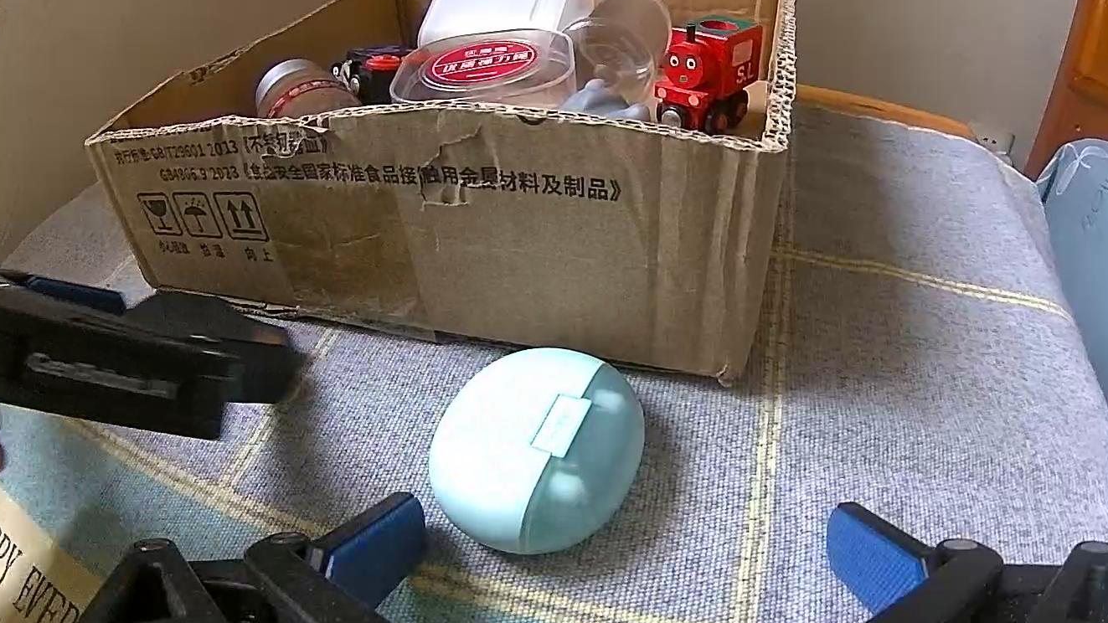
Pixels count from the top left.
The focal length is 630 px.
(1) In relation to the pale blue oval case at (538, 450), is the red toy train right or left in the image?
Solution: Right
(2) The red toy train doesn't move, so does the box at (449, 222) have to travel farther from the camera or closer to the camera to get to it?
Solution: Farther
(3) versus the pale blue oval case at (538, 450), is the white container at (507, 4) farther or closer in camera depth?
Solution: Farther
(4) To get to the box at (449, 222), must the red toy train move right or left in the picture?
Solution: Left
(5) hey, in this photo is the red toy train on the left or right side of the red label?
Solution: Right
